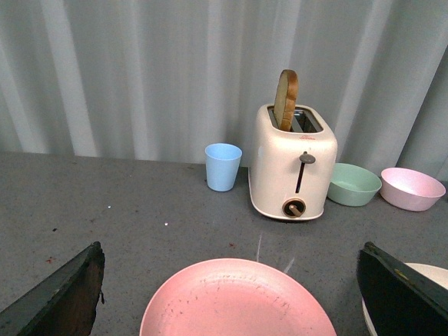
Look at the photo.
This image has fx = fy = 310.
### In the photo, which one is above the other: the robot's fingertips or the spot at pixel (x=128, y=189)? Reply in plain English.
In the photo, the spot at pixel (x=128, y=189) is above the robot's fingertips.

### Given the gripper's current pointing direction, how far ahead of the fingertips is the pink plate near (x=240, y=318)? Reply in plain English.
The approach depth from the fingertips to the pink plate near (x=240, y=318) is about 183 mm.

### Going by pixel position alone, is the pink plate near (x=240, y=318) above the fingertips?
No.

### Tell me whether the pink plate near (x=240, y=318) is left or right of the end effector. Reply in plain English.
From the hand's current position, the pink plate near (x=240, y=318) is to the right.

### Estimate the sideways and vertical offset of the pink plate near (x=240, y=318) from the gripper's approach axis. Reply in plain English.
The alignment correction needed for the pink plate near (x=240, y=318) in the tool frame is 42 mm right and 275 mm down.

